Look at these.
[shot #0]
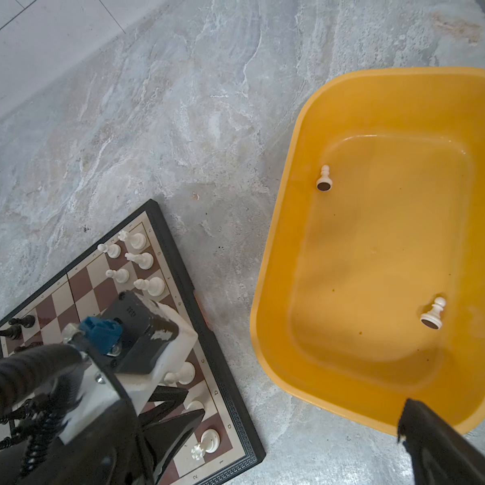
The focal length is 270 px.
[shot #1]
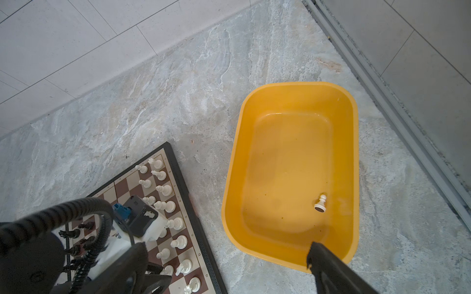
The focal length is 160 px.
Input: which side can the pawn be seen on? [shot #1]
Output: Left.
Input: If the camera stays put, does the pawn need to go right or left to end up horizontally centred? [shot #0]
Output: Right.
